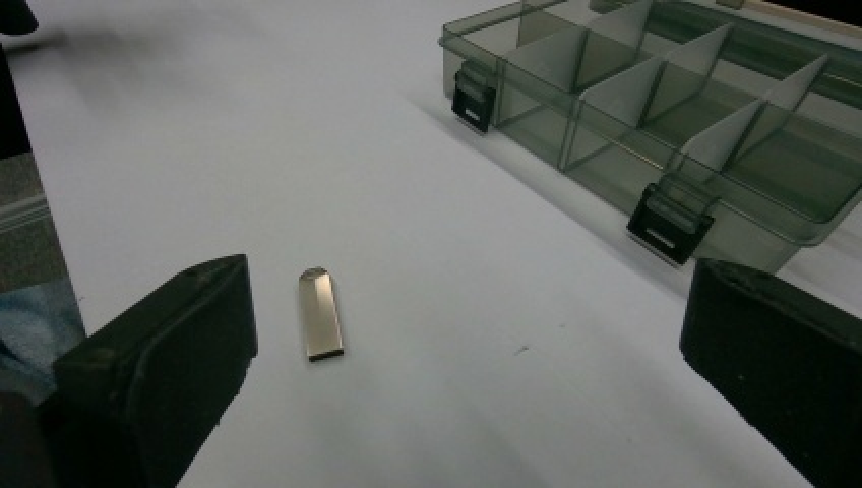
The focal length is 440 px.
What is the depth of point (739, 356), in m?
0.076
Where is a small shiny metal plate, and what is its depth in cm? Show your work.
Position in the image: (324, 346)
Edge pixels: (303, 316), (337, 310)
Size in pixels = √((337 − 303)² + (316 − 310)²) = 35 px
Actual size ≈ 1.2 cm
Distance from the camera = focal length × actual size / size in pixels = 440 × 1.2 / 35 = 15.1 cm
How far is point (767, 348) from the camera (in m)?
0.070
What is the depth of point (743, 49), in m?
0.241
